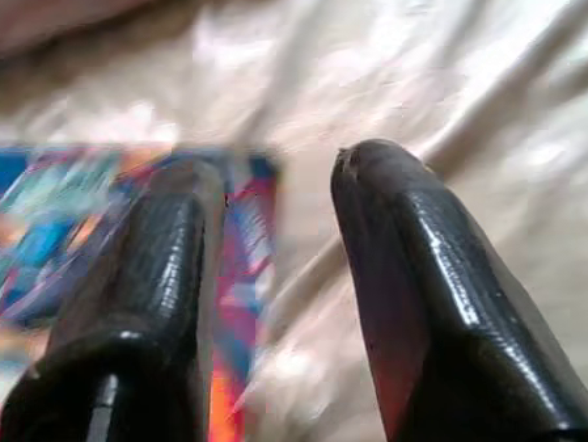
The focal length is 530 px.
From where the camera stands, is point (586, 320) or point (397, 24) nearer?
point (586, 320)

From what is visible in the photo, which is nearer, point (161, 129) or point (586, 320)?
point (586, 320)

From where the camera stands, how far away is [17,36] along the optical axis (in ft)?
1.07

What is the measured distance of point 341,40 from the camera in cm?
33.0

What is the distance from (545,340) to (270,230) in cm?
19.4

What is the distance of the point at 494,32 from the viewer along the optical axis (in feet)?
1.05

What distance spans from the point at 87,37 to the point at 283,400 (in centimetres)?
27.3

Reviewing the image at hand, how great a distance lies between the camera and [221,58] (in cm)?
33.2

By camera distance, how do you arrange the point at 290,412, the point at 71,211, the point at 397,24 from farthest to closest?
the point at 397,24, the point at 71,211, the point at 290,412

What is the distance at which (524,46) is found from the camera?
312mm

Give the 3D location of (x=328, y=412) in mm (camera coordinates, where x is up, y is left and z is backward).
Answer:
(-82, -14, -224)

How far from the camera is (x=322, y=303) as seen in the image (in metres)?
0.25

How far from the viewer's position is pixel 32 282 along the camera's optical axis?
25.7 cm

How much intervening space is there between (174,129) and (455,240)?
26.2cm

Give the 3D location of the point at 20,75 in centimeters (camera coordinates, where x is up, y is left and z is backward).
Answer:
(9.4, 17.8, -33.8)

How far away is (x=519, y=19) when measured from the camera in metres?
0.32
